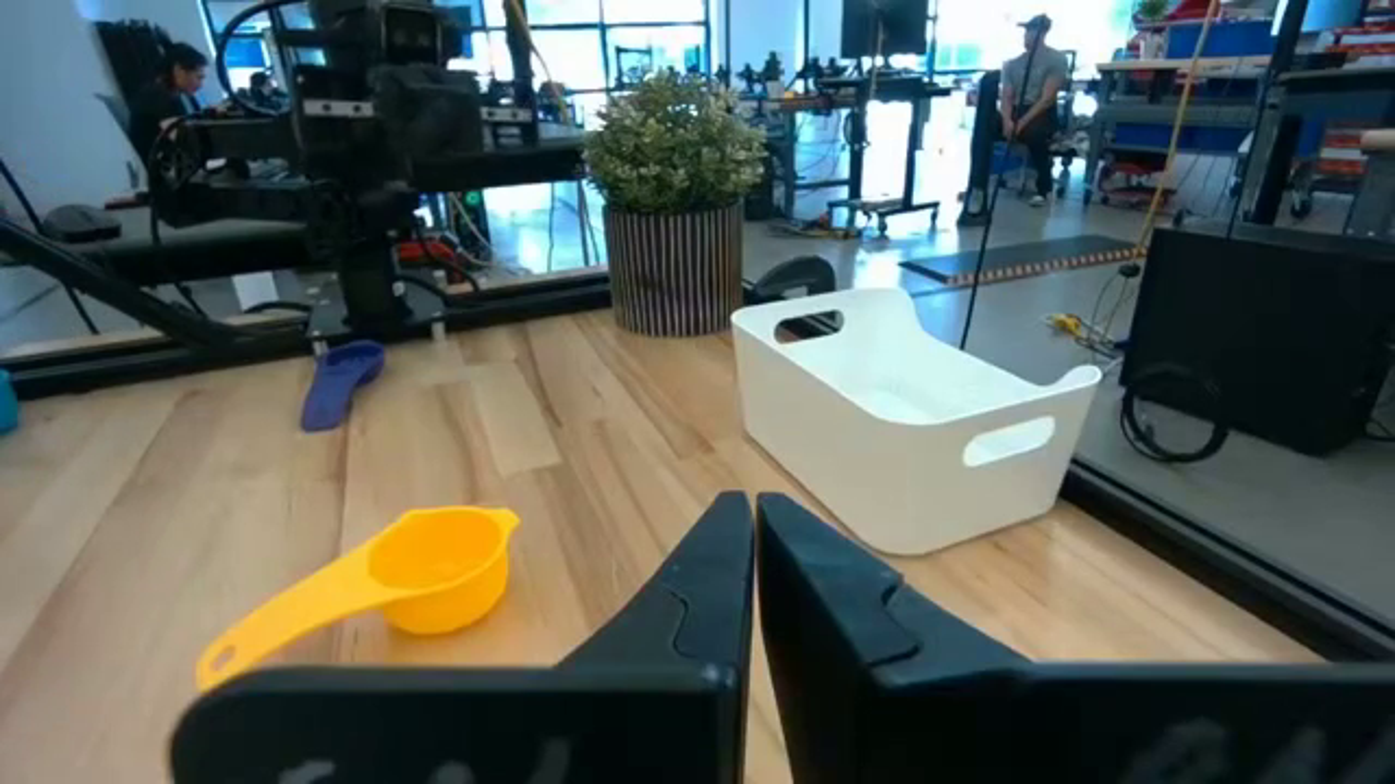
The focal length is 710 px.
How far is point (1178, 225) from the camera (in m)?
2.20
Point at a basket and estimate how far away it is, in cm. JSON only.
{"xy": [918, 436], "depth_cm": 33.5}
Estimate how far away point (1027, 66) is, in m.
4.07
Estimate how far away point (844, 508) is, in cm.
38.6
